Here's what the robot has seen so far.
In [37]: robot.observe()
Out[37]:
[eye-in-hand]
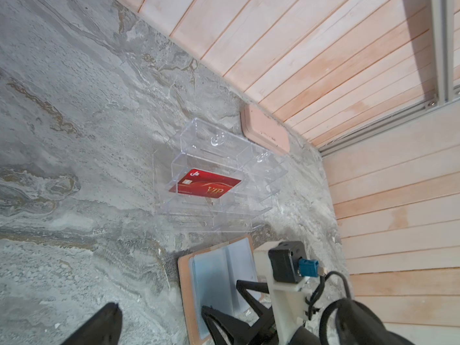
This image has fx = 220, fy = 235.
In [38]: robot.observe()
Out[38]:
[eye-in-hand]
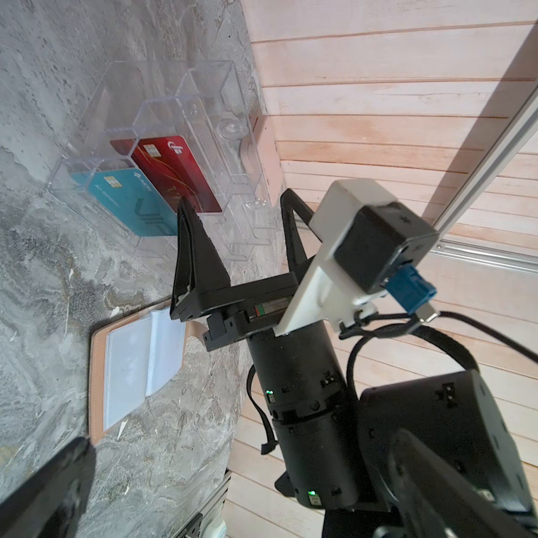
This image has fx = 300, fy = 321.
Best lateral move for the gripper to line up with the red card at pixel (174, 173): left.
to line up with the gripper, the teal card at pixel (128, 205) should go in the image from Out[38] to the right.
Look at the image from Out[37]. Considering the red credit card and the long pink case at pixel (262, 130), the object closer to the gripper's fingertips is the red credit card.
